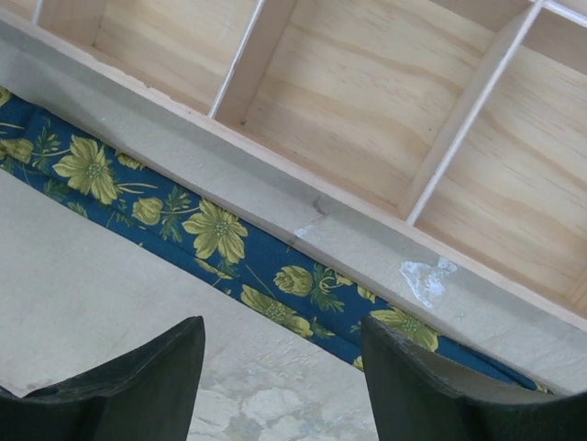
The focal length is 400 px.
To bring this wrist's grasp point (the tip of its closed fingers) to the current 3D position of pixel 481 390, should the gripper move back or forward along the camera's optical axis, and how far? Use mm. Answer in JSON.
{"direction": "back", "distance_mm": 70}

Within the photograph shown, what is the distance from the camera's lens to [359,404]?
0.267 m

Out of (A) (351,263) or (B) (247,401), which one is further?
(B) (247,401)

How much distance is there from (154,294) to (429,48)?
23.4cm

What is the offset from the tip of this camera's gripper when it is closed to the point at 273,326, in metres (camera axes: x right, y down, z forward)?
(-0.009, 0.033, 0.122)

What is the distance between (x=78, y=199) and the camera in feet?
0.862

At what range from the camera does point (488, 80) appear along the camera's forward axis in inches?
6.93

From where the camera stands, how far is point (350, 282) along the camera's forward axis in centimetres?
24.2

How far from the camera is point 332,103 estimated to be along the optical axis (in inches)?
9.13

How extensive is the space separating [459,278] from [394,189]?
0.067 m

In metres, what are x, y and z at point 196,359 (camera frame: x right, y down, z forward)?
(-0.032, 0.046, 0.131)

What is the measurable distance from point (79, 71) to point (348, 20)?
0.578 feet

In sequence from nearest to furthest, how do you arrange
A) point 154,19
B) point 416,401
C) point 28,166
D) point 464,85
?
1. point 416,401
2. point 464,85
3. point 154,19
4. point 28,166

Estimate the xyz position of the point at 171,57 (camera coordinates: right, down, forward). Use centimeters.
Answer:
(-7.4, -10.0, 24.2)

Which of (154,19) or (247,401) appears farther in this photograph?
(247,401)

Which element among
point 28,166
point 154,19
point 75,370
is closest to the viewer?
point 154,19

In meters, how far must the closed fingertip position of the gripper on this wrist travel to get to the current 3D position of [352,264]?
0.113

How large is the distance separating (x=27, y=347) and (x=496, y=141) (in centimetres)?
36.4

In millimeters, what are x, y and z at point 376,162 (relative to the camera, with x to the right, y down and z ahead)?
(48, -34, 233)

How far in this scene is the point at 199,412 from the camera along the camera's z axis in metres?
0.290

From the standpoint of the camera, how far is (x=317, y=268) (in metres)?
0.242

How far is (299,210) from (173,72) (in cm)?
11.5

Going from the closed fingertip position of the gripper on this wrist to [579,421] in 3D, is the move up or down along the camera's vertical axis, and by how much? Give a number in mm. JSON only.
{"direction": "up", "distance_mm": 16}

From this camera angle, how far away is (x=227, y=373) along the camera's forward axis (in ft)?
0.918

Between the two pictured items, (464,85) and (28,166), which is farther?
(28,166)

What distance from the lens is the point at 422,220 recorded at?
0.234 meters

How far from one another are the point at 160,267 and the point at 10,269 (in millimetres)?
126
